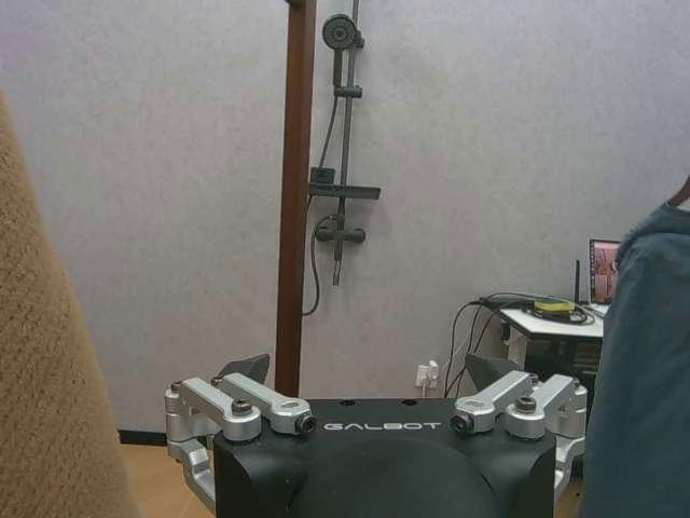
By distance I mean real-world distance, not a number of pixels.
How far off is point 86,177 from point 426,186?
1.359 m

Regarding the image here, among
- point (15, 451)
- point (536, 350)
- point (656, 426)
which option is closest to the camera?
point (15, 451)

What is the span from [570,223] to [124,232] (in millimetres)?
1792

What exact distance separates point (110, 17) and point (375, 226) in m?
1.300

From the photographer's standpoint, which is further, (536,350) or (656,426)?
(536,350)

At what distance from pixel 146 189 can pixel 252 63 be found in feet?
2.136

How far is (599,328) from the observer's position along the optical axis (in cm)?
123.6

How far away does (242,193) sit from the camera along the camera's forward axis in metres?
1.684

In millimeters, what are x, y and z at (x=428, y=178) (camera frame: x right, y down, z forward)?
(317, -339, 1665)

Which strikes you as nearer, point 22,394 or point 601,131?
point 22,394

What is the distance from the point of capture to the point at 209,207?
1693mm

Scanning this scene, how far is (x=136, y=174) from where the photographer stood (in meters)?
1.684

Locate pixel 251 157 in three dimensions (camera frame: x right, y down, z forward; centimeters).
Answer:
(-37.7, -42.5, 166.7)

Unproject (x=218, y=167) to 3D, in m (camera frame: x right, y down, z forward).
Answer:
(-0.511, -0.384, 1.674)

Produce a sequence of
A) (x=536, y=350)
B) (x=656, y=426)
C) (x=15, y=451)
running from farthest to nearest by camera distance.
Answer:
1. (x=536, y=350)
2. (x=656, y=426)
3. (x=15, y=451)

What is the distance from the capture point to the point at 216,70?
1.631 meters

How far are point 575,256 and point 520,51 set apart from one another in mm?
823

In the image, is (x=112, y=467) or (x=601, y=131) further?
(x=601, y=131)

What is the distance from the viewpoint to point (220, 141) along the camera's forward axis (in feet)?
5.453

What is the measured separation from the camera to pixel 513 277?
170.7 cm

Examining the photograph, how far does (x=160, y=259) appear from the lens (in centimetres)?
172.3

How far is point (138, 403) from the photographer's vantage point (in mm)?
1801

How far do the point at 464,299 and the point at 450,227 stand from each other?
29.9 centimetres
